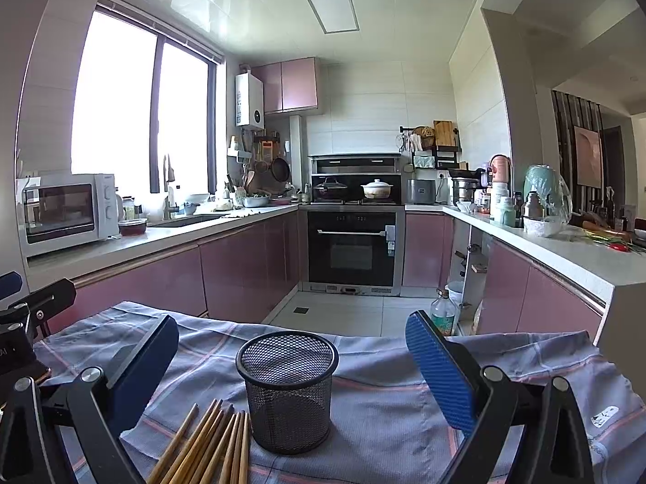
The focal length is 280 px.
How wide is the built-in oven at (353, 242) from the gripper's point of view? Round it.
0.8 m.
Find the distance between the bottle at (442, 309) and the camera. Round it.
1.5 m.
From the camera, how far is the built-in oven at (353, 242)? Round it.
2.4 m.
